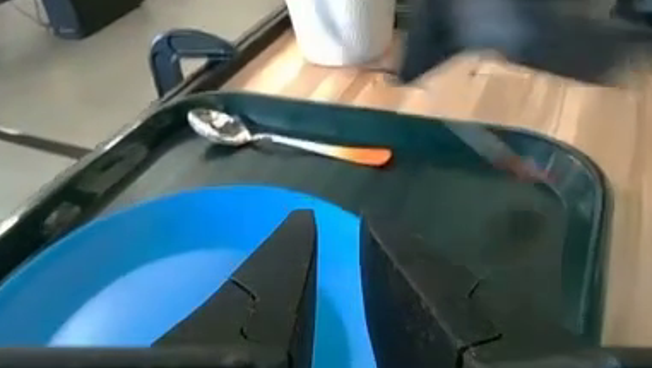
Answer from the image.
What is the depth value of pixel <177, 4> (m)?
3.613 m.

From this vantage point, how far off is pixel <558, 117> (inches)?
17.3 in.

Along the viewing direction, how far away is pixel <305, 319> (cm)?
7.7 cm.

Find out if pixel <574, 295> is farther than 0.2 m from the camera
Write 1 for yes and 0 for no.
1

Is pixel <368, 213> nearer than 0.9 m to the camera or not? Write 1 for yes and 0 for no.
1

